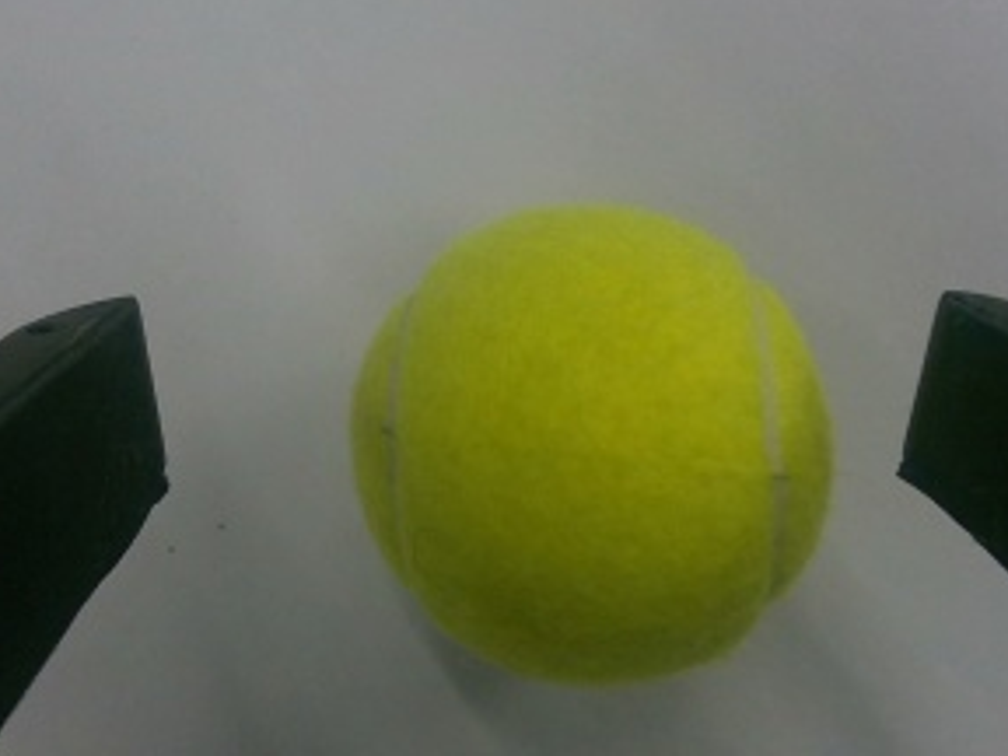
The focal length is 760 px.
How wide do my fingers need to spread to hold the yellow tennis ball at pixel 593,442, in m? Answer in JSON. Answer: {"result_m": 0.059}
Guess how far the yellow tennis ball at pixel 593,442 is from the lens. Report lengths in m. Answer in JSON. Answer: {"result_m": 0.080}
